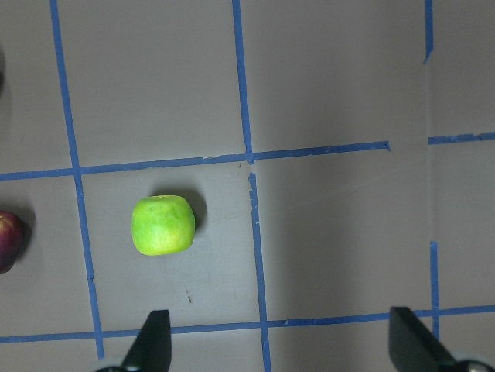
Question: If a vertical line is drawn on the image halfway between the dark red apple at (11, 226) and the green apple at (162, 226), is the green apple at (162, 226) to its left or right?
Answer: Right.

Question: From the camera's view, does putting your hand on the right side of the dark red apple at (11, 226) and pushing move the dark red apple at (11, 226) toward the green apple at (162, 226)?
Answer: No.

